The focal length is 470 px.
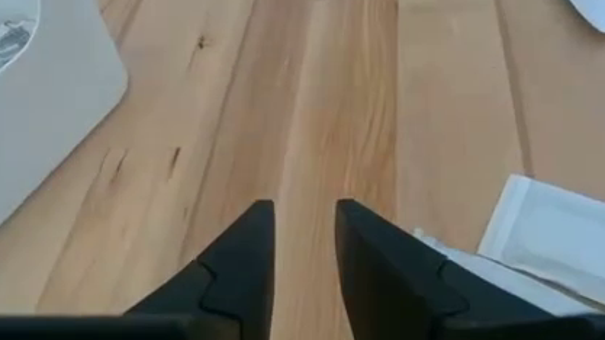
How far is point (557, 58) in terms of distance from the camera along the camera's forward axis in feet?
0.649

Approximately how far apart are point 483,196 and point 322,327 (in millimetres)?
71

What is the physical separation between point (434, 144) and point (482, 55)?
0.052 metres

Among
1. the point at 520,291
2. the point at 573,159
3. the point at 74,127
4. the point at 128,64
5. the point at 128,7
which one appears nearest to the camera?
the point at 520,291

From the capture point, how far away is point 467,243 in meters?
0.161

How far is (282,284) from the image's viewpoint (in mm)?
165

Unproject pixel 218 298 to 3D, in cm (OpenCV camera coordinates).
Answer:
(-1.1, 1.7, 6.3)

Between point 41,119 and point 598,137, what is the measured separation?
221 mm

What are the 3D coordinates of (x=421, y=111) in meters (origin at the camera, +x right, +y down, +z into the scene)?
(0.048, -0.024, 0.196)

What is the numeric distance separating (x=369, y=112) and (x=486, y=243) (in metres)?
0.071

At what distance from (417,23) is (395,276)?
0.593ft

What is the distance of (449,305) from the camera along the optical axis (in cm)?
6.3

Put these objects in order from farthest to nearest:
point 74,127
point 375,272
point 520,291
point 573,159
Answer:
point 74,127 → point 573,159 → point 520,291 → point 375,272

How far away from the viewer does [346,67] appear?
8.60 inches

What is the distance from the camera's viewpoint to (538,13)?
0.703ft

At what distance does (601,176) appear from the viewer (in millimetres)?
166

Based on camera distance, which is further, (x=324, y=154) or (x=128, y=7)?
(x=128, y=7)

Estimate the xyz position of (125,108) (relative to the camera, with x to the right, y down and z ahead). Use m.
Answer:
(-0.091, -0.032, 0.232)

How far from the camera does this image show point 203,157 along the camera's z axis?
0.668 ft

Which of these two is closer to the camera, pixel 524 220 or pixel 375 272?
pixel 375 272

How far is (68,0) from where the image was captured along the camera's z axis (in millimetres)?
186

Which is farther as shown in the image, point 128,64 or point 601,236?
point 128,64
